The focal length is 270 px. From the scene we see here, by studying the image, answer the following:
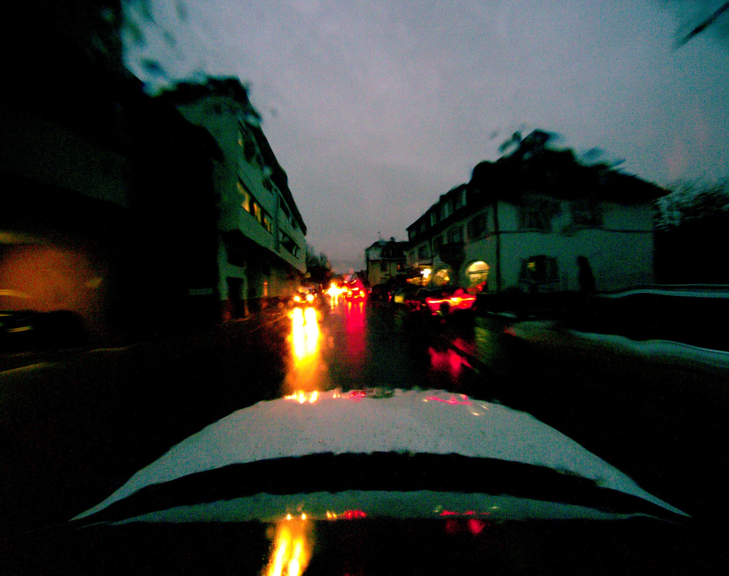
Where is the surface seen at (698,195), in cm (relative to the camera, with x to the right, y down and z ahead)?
(2693, -738, 2233)

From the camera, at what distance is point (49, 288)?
8085mm

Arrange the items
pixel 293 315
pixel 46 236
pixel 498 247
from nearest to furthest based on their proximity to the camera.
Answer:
pixel 46 236 → pixel 498 247 → pixel 293 315

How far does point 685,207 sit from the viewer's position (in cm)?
2399

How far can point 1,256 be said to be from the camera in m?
8.20

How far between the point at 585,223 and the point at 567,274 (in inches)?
261

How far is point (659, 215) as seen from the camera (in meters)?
24.2

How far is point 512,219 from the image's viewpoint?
58.6 feet

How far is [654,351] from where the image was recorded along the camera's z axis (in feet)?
7.53

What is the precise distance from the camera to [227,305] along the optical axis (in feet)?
43.5

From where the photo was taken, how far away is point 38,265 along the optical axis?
26.6ft

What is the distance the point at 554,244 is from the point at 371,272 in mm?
34574

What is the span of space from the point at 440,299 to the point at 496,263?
10.7 m

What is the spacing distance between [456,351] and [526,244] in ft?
49.3

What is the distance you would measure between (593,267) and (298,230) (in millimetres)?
29659

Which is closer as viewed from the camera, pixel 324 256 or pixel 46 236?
pixel 46 236

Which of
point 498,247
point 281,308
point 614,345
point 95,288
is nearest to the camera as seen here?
point 614,345

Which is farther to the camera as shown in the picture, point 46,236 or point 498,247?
point 498,247

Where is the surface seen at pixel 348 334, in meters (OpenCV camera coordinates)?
(-0.68, 1.51, 8.63)

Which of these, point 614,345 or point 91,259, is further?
point 91,259

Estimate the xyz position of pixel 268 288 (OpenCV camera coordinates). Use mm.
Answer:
(-8128, 140, 21954)

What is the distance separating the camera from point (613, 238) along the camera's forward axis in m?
19.0

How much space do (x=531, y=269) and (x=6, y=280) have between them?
2386 centimetres
